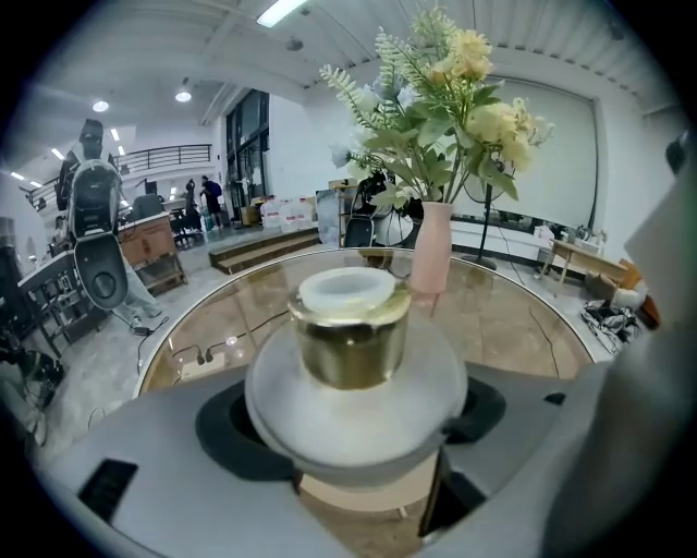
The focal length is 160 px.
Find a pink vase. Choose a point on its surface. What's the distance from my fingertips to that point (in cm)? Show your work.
Where the fingertips would meet: pixel (361, 352), depth ≈ 11.0 cm
Pink vase: pixel (432, 250), depth ≈ 21.0 cm
Ahead = object depth - fingertip depth = 21.0 - 11.0 = 10.0 cm
Right of the fingertips ≈ 10.5 cm
Down from the fingertips ≈ -9.0 cm
Straight-line distance = sqrt(ahead^2 + right^2 + down^2) = sqrt(10.0^2 + 10.5^2 + (-9.0)^2) = 17.1 cm
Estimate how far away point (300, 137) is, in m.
2.547
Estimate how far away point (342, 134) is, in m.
2.170
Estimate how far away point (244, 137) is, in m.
3.585
